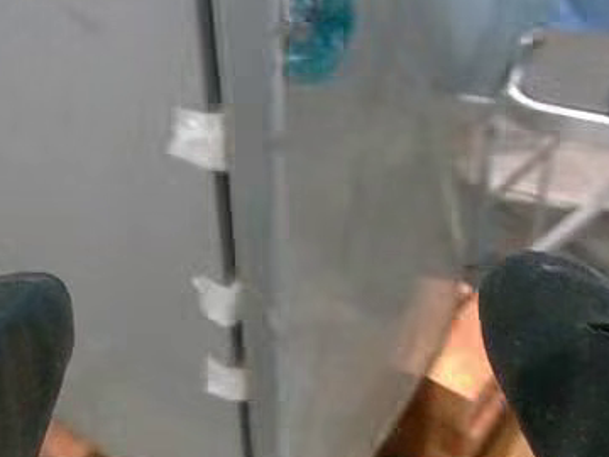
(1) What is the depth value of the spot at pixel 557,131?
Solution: Maybe 1051 mm.
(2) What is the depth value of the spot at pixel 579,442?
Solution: Maybe 80 mm.
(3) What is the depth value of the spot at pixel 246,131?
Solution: Maybe 394 mm.
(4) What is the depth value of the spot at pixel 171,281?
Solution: Maybe 501 mm.
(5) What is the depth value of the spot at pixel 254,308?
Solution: Maybe 476 mm.
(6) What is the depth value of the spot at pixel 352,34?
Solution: Maybe 433 mm.
